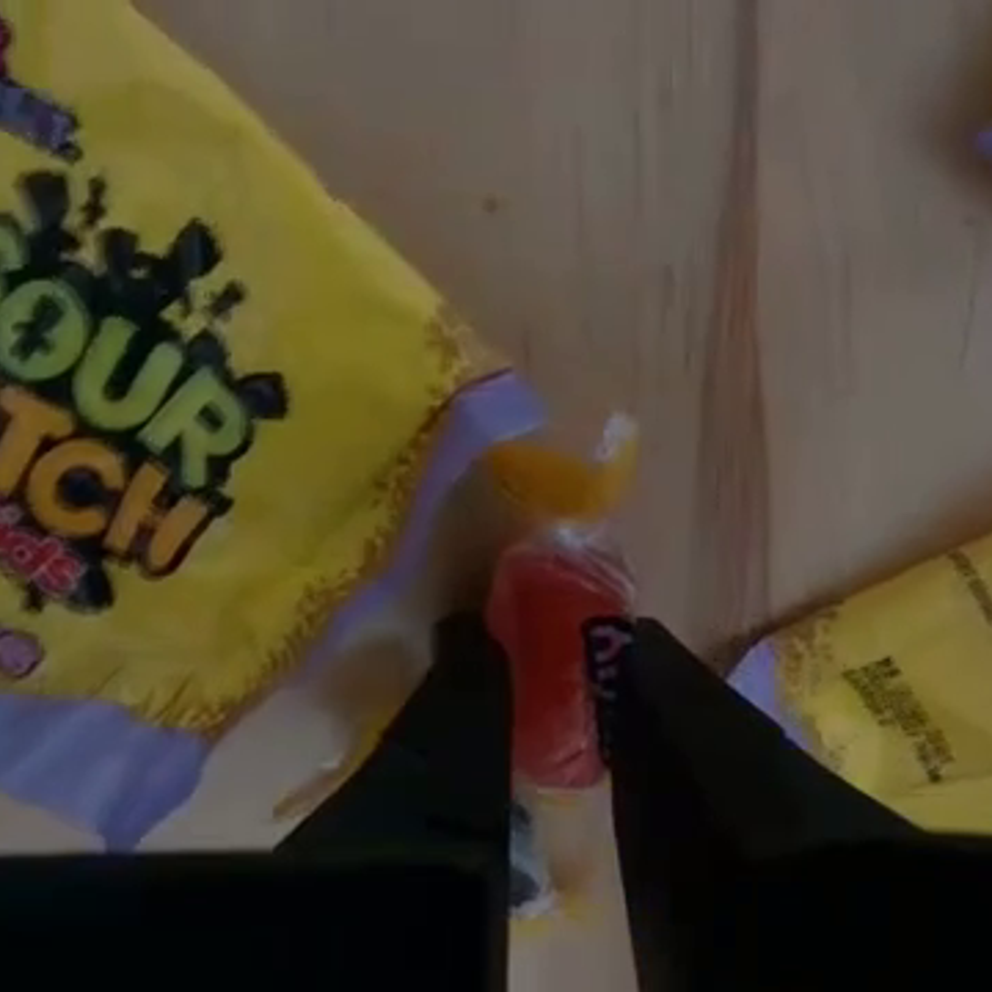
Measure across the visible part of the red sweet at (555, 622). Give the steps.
Physical span ≈ 3.0 cm
Edges: (529, 781), (570, 536)
Span in the image = √((570 − 529)² + (781 − 536)²) = 248 px
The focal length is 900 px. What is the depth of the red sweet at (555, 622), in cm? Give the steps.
Distance = focal length × physical span ÷ span in the image = 900 × 3.0 ÷ 248 = 10.9 cm
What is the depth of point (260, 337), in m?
0.08
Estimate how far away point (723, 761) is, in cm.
6.8
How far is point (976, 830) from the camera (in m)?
0.13
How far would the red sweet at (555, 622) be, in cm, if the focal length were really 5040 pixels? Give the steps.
Distance = focal length × physical span ÷ span in the image = 5040 × 3.0 ÷ 248 = 61.0 cm
